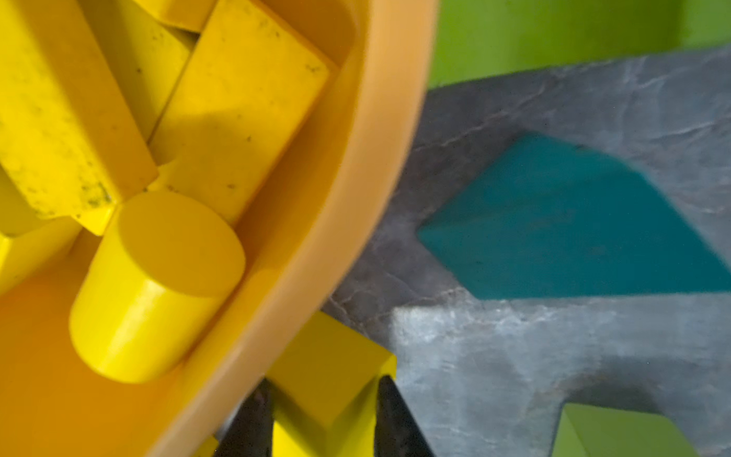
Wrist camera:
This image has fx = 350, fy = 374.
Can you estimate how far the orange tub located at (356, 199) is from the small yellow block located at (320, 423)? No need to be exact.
7 cm
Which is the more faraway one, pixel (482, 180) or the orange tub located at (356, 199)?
Pixel (482, 180)
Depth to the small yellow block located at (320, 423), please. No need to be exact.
9 cm
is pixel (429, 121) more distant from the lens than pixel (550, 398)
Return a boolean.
False
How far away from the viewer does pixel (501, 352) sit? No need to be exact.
12 cm
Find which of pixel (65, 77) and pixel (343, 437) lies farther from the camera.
Pixel (343, 437)
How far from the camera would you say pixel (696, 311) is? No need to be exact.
11 cm
